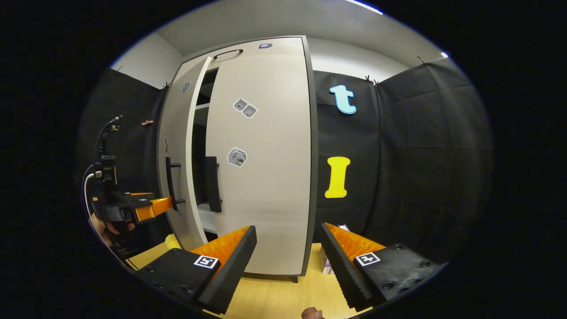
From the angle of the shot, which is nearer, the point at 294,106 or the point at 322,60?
the point at 294,106

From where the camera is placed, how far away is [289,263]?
0.340 metres

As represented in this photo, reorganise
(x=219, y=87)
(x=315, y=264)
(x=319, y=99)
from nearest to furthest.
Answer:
(x=219, y=87)
(x=315, y=264)
(x=319, y=99)

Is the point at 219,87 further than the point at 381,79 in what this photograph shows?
No

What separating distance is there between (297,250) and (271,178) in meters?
0.255

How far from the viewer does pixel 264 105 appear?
0.988ft

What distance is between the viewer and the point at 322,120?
907 millimetres

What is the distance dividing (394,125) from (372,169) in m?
0.416

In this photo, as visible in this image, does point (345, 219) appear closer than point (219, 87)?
No

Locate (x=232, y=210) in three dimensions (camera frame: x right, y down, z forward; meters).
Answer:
(-0.129, 0.133, 0.316)

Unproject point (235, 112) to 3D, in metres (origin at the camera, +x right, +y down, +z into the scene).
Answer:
(-0.115, -0.136, 0.302)

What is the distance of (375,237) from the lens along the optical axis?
0.813 m

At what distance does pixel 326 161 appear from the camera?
924 millimetres

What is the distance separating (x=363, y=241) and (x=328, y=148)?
0.884 metres

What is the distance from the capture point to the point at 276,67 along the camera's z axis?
0.978ft

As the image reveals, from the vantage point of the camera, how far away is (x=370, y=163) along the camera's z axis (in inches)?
36.06

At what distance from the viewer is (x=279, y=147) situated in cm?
30.5

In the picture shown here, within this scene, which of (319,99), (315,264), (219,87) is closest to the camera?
(219,87)

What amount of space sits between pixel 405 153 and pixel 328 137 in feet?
1.829

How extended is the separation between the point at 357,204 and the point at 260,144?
97.3 cm

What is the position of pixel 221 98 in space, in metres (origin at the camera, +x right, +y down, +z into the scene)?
(-0.161, -0.187, 0.300)

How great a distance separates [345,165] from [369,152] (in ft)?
0.748

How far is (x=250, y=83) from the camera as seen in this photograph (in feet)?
0.983
